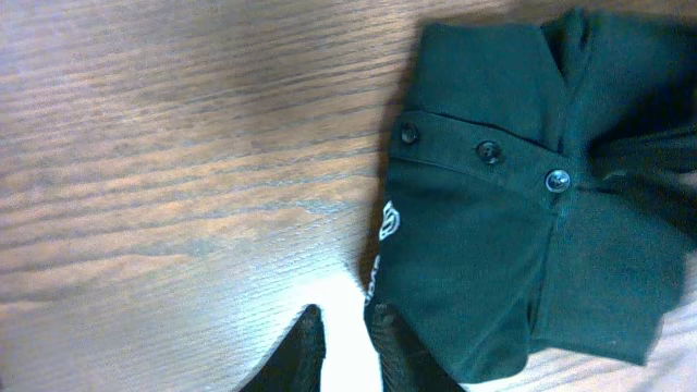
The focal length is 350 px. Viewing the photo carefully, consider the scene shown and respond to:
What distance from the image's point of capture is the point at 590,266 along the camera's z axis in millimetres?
201

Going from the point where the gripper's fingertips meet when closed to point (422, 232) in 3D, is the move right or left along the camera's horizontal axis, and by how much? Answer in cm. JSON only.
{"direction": "right", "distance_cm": 3.8}

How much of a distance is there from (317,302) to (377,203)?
76mm

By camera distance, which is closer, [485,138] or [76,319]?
[485,138]

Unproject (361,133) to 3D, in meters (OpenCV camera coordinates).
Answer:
(0.007, -0.042, 0.235)

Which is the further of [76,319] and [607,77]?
[76,319]

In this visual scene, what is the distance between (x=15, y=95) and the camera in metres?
0.210

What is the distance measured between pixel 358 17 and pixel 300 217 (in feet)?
0.452

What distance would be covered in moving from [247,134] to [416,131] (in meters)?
0.107

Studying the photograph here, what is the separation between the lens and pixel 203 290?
0.733 feet

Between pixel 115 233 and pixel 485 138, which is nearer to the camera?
pixel 485 138

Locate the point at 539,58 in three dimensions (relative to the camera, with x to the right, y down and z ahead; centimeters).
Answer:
(10.3, -7.5, 19.1)

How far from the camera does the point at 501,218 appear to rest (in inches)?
7.37

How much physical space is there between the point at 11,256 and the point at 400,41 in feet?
0.906

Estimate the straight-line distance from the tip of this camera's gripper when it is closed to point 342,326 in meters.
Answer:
0.148

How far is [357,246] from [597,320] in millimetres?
150

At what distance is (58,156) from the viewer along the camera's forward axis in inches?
8.38

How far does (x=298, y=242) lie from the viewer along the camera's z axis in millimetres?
230

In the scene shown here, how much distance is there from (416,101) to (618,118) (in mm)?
110

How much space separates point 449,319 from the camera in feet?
0.612

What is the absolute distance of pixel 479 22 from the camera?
24.4 centimetres

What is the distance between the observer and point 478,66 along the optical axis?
0.642ft

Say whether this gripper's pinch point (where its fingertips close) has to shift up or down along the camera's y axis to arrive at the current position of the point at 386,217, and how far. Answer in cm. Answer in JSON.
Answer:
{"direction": "up", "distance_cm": 2.2}

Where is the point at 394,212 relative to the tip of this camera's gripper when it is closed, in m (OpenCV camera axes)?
(0.025, -0.025, 0.100)

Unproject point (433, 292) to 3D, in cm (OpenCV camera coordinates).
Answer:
(4.3, 5.0, 18.5)
